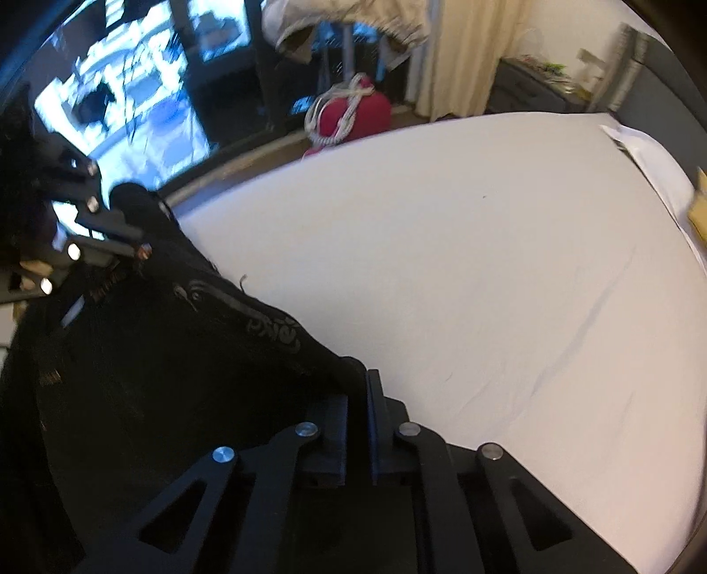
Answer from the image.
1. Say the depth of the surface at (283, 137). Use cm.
124.2 centimetres.
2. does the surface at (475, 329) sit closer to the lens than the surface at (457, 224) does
Yes.
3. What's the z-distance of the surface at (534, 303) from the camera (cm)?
24.7 centimetres.
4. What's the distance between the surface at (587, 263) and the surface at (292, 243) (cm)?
38.3 centimetres.
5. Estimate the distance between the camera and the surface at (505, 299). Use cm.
24.9 centimetres.
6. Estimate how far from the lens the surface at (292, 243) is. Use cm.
27.4 centimetres.
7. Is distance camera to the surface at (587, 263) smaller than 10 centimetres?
No.
